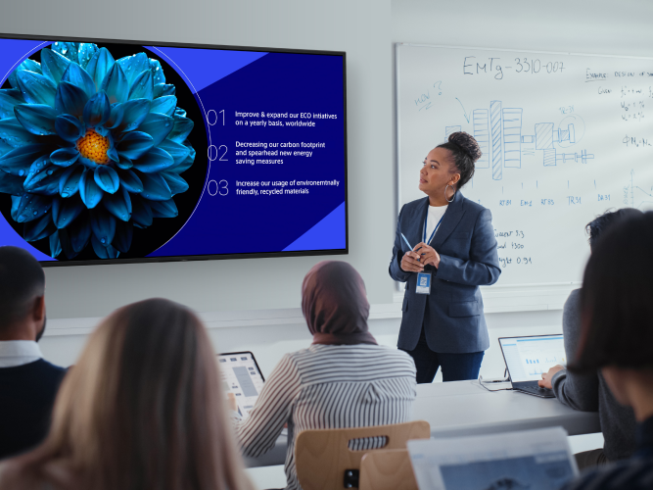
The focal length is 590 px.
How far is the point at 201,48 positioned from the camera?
9.85 ft

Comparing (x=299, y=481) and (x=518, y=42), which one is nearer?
(x=299, y=481)

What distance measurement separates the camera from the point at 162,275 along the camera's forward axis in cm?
309

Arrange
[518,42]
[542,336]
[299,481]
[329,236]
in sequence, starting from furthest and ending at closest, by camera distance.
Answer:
[518,42]
[329,236]
[542,336]
[299,481]

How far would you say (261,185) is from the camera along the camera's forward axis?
3.15 metres

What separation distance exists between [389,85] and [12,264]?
2464 mm

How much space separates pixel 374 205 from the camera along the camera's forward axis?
342cm

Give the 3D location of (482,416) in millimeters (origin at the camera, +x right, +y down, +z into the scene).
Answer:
(515, 565, 1965)

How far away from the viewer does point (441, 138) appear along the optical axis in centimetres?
373

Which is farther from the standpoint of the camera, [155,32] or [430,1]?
[430,1]

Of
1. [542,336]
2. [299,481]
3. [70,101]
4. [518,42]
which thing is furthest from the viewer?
[518,42]

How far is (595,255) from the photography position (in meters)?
0.78

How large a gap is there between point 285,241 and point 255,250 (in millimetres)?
173

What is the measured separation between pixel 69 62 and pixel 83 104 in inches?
8.2

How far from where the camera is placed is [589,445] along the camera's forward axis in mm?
3397

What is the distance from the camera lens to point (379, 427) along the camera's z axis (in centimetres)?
145

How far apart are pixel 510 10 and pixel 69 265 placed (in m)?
3.13

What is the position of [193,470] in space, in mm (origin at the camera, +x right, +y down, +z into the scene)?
(-179, 303, 795)

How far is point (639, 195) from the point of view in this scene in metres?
4.18

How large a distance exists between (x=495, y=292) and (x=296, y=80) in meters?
1.85

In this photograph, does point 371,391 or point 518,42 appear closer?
point 371,391

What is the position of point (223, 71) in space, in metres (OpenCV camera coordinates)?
(-0.53, -0.90, 3.05)

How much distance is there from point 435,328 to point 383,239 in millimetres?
752
